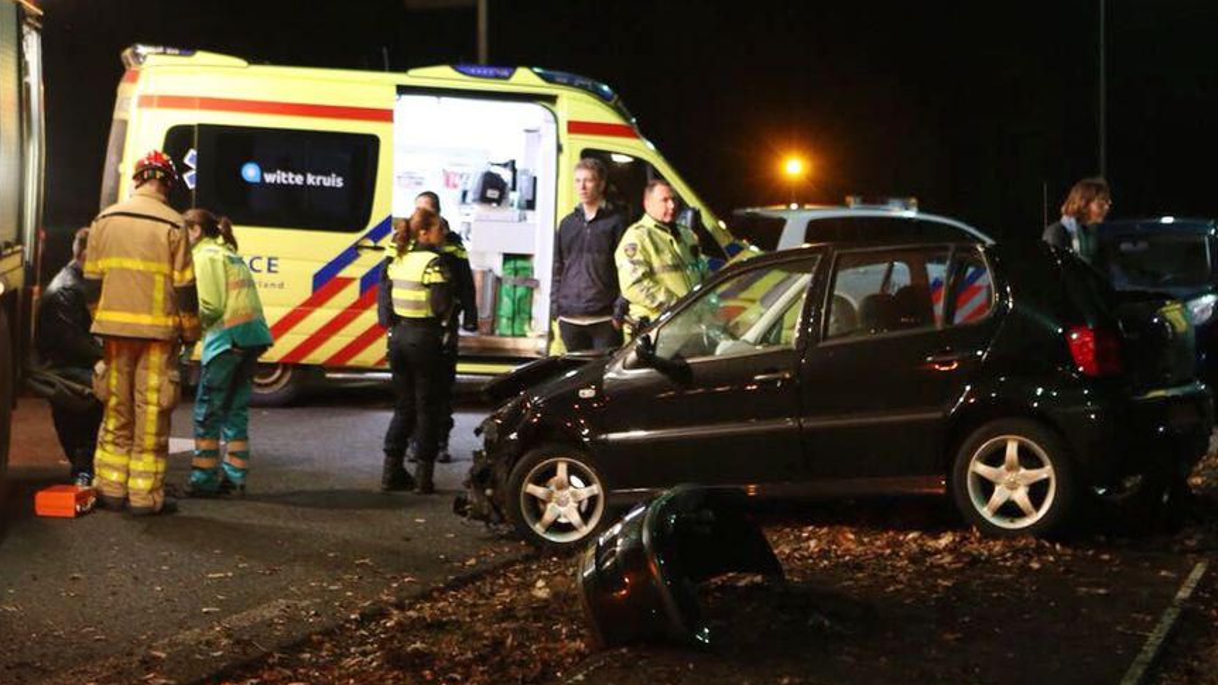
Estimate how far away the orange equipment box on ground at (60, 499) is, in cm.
955.5
